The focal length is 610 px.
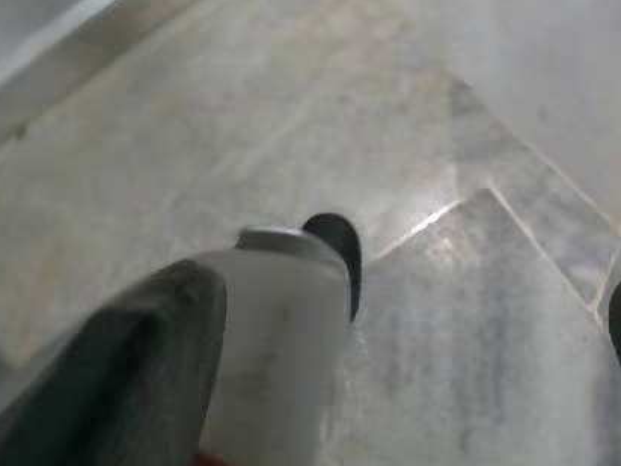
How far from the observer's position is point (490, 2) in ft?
2.09

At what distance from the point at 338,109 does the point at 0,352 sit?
43.1 centimetres

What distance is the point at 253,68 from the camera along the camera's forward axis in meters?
0.65

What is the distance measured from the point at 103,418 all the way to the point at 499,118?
0.62 m

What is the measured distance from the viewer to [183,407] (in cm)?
8.5

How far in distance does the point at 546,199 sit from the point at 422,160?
13.6 centimetres

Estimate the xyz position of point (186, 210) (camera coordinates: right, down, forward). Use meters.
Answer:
(-0.127, -0.023, 0.649)

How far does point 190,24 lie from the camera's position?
0.66 metres

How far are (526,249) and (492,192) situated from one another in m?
0.07

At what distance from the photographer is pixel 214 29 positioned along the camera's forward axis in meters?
0.66

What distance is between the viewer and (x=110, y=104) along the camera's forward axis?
2.165ft

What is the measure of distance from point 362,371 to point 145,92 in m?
0.37

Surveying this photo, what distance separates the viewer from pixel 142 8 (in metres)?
0.61

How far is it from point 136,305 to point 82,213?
61.6cm

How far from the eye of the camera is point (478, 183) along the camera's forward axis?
0.63 metres

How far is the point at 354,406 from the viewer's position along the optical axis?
24.62 inches

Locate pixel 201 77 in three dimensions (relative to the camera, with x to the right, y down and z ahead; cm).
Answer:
(-11.2, -16.0, 65.4)

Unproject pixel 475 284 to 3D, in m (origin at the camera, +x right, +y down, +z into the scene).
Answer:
(0.172, 0.053, 0.622)
